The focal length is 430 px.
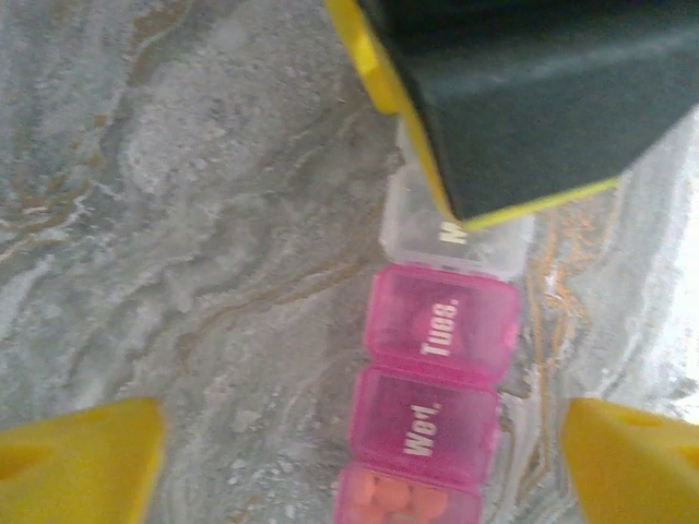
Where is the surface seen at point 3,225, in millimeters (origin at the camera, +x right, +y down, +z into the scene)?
(-139, -15, 168)

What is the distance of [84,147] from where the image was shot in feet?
0.535

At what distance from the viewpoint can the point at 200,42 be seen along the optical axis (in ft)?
0.514

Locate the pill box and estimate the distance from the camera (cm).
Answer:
(442,372), 12.0 cm

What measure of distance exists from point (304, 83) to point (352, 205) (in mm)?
47

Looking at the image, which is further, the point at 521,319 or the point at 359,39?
the point at 521,319

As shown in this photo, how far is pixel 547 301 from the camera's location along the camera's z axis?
0.444ft

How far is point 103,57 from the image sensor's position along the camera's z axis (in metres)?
0.163

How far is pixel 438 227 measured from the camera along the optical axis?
119 millimetres

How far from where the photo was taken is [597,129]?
66 millimetres

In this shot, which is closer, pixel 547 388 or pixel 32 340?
pixel 547 388

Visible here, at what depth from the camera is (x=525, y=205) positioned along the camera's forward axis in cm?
8.2

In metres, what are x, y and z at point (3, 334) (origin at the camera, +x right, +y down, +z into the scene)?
(-0.138, 0.028, 0.166)

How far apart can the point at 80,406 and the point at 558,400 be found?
0.170 metres

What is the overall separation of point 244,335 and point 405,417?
2.53 inches

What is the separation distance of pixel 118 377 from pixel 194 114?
101mm

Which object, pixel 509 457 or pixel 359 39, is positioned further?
pixel 509 457

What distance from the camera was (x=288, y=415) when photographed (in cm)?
14.8
